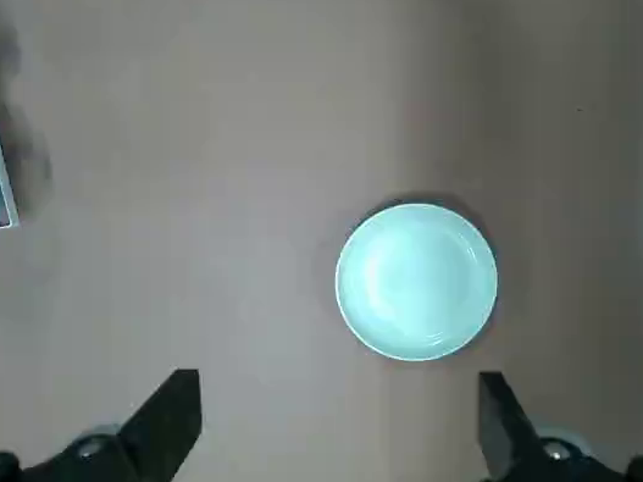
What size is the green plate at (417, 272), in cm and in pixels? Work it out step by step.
Actual size ≈ 20.0 cm
Edges: (336, 282), (497, 282)
Size in the image = 497 - 336 = 161 px
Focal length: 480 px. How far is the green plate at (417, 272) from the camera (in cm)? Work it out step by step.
Distance = focal length · actual size / size in the image = 480 · 20.0 / 161 = 59.6 cm
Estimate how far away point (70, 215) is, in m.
0.598
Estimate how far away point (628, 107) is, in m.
0.575
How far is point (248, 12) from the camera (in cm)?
56.6
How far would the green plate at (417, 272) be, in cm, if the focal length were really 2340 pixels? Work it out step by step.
Distance = focal length · actual size / size in the image = 2340 · 20.0 / 161 = 290.7 cm
